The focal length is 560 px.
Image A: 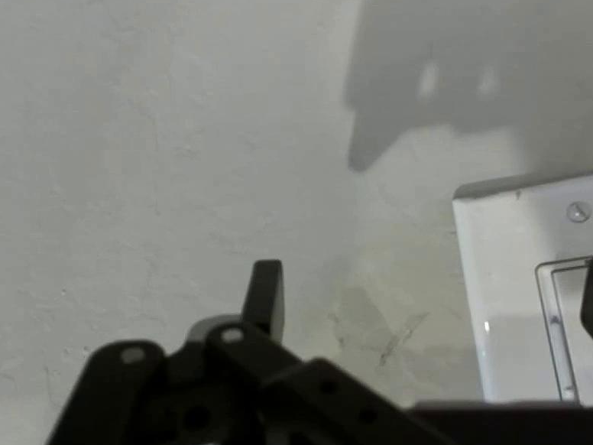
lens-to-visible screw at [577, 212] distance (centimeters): 17
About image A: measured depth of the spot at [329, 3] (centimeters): 23
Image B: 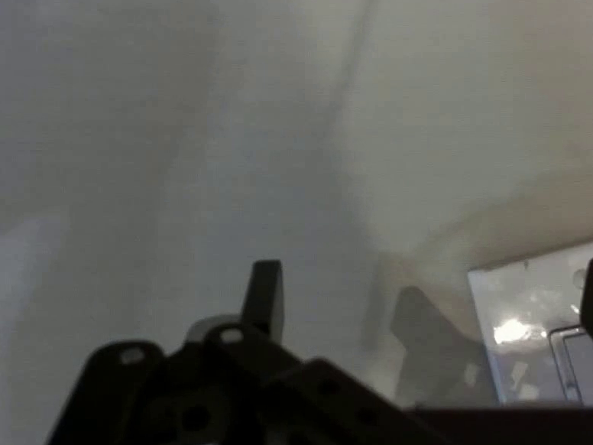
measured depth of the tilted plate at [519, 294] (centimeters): 20
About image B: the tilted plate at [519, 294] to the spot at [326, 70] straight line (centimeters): 13
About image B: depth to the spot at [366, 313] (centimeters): 23
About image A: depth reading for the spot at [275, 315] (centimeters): 13
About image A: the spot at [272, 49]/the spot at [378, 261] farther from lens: spot at [272, 49]
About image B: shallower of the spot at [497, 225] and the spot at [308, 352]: spot at [497, 225]
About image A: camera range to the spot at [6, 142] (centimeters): 28
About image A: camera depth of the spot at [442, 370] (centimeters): 19
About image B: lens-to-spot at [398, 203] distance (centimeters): 23
